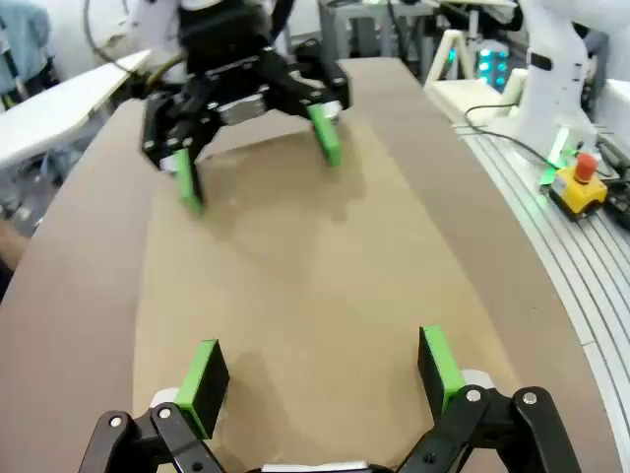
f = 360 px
As for pixel column 391, row 304 and pixel column 292, row 200, the farther away is pixel column 292, row 200.
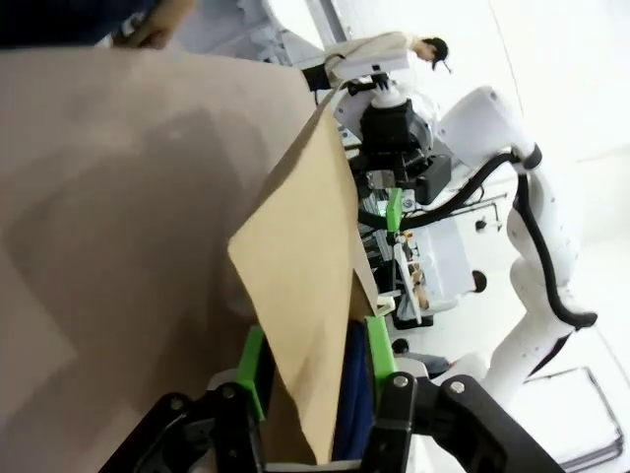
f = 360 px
As for pixel column 250, row 162 and pixel column 539, row 421, the farther away is pixel column 539, row 421.
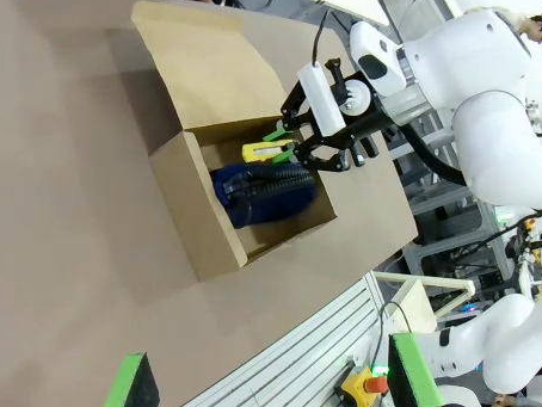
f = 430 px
As for pixel column 324, row 384 and pixel column 324, row 300, the farther away is pixel column 324, row 384.
